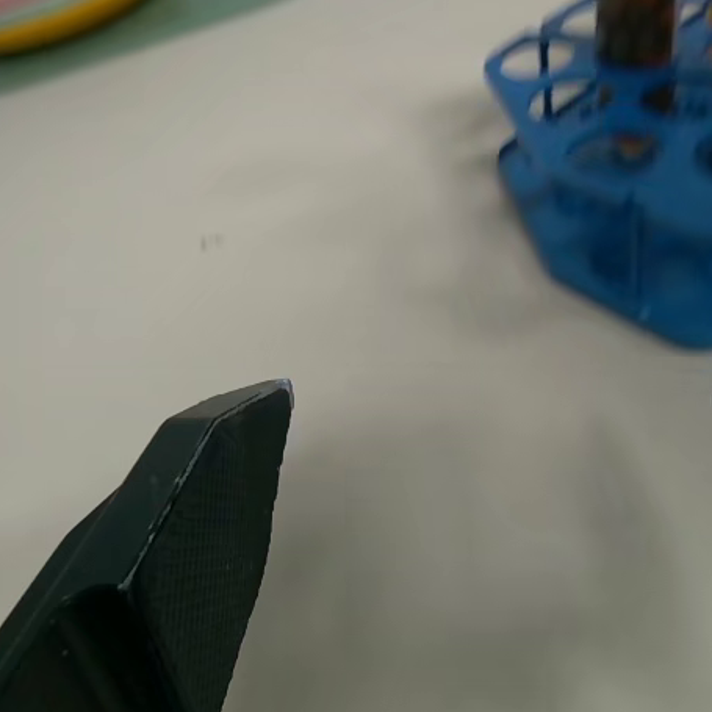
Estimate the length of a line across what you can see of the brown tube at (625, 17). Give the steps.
Actual size ~ 2.4 cm
Endpoints: (598, 17), (675, 17)
Size in the image = 675 - 598 = 77 px
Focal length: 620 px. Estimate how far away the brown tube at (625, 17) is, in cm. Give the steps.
Depth = focal length * actual size / size in the image = 620 * 2.4 / 77 = 19.3 cm
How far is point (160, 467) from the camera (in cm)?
6.7
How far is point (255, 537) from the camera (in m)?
0.083
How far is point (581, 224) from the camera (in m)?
0.219
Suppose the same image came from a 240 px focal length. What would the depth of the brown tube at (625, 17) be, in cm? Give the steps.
Depth = focal length * actual size / size in the image = 240 * 2.4 / 77 = 7.5 cm
